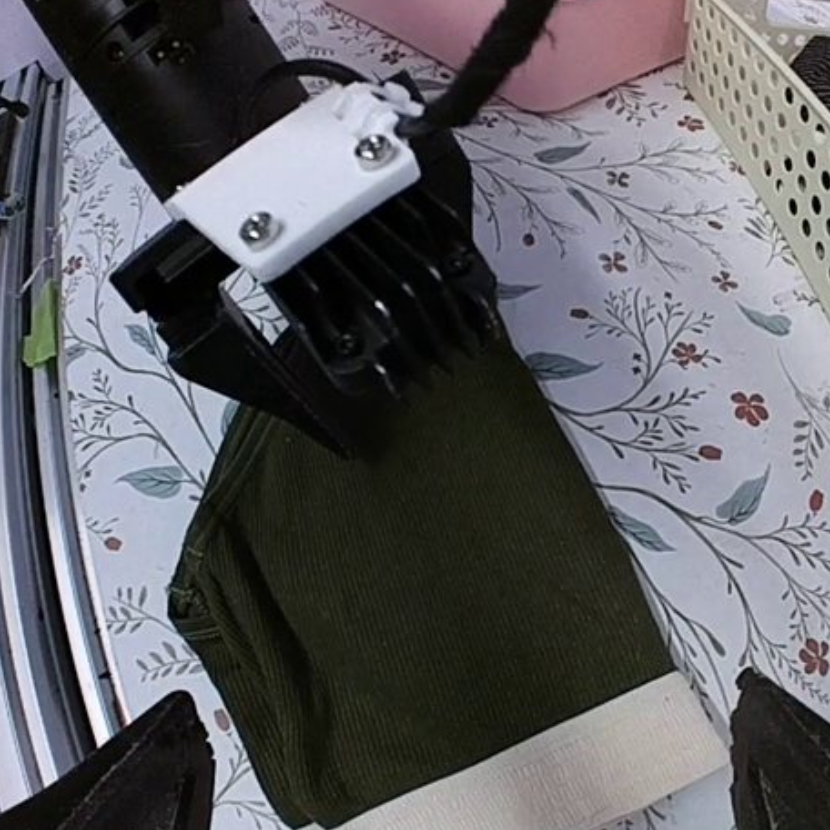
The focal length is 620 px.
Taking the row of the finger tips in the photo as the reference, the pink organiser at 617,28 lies above it.
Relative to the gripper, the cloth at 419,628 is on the left.
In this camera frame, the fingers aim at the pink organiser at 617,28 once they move up.
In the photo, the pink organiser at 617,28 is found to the right of the gripper.
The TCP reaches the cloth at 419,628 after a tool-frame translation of 0.6 inches left, 2.5 inches down and 3.4 inches forward.
